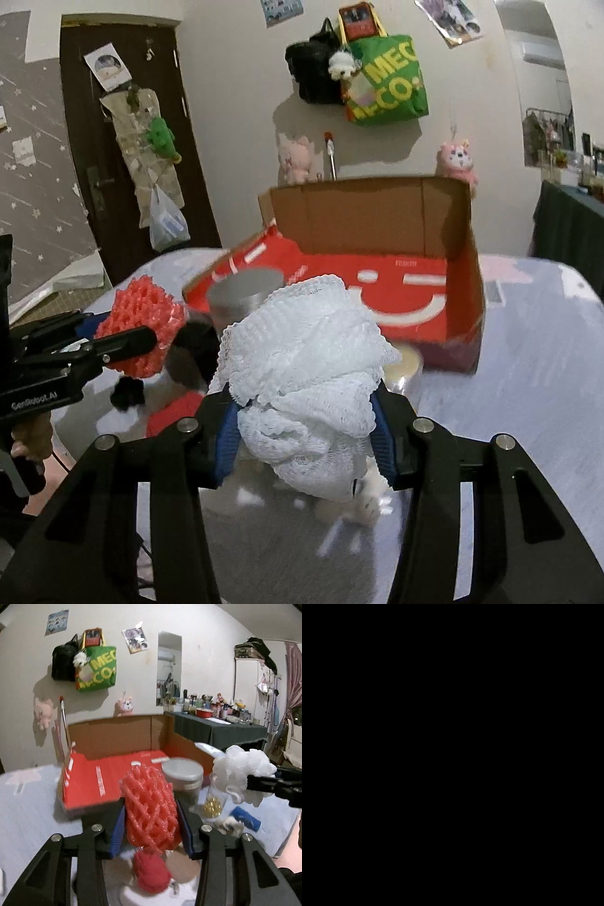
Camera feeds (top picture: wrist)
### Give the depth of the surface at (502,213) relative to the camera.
103.0 cm

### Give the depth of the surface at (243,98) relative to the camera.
123.0 cm

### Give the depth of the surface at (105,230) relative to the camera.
106.9 cm

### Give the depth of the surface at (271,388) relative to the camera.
8.4 cm

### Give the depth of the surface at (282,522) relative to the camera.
15.6 cm

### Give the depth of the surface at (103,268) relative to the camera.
104.4 cm

